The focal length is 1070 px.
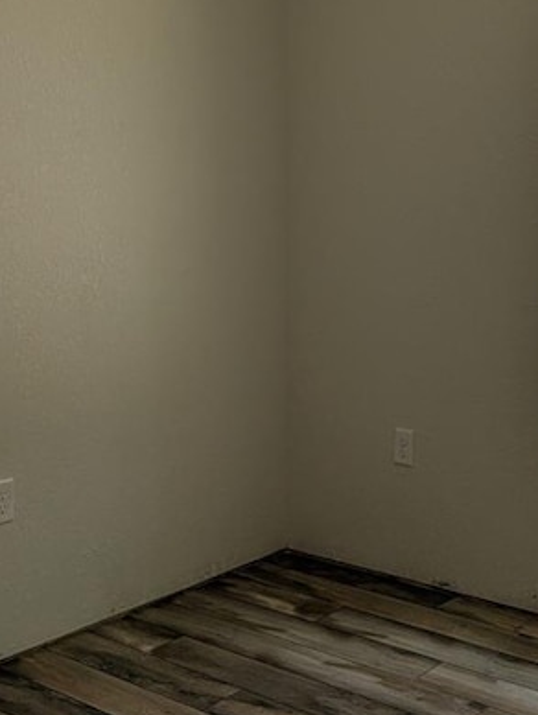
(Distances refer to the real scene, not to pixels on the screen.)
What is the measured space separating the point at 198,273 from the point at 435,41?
1105 mm

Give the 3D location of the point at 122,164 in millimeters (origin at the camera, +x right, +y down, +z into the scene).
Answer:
(-452, -601, 3364)

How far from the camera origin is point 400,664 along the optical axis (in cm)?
310

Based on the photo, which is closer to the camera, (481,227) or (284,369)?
(481,227)

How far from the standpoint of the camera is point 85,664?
3.19m

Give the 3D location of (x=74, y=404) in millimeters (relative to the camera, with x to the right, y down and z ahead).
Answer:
(-582, 138, 3331)

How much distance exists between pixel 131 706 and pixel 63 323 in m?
1.11

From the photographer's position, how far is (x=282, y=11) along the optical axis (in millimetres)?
3793

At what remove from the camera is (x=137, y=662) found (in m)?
3.19

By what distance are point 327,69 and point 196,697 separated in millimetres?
2094

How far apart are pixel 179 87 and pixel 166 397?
1.02 meters

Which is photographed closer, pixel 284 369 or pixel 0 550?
pixel 0 550

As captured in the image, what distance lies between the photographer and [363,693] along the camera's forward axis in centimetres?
294

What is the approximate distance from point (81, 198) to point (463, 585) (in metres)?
1.76

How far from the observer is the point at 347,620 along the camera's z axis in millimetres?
3424

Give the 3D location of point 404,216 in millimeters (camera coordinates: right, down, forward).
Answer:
(456, -475, 3556)

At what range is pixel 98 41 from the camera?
325 centimetres

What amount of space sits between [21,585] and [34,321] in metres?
0.77

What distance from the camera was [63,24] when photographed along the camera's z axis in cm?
316

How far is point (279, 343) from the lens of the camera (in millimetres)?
3964
